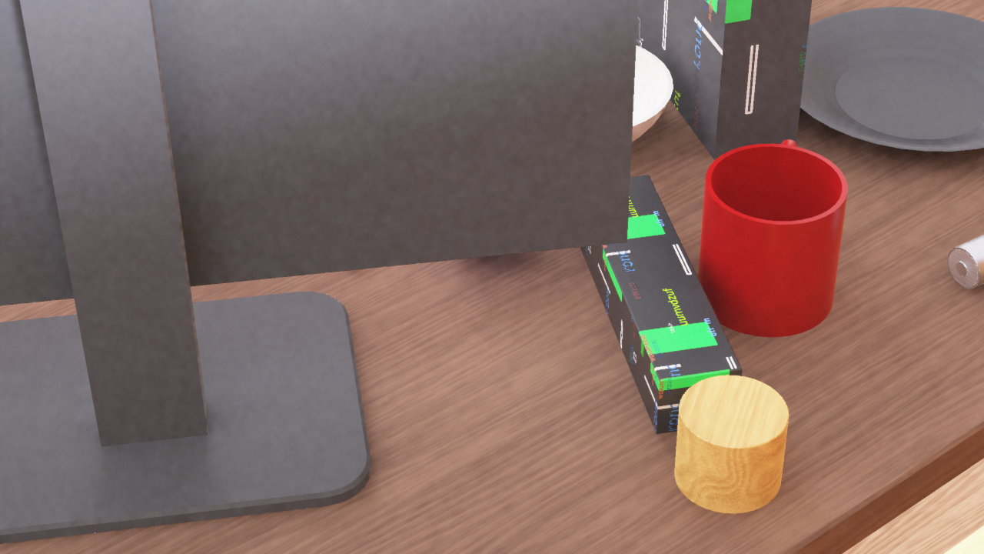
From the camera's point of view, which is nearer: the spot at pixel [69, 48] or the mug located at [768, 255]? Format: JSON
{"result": "spot at pixel [69, 48]"}
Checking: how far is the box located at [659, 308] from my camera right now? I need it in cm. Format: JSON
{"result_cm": 101.8}
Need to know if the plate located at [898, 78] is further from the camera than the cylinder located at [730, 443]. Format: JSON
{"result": true}
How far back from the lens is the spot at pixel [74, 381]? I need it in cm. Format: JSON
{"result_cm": 101.8}
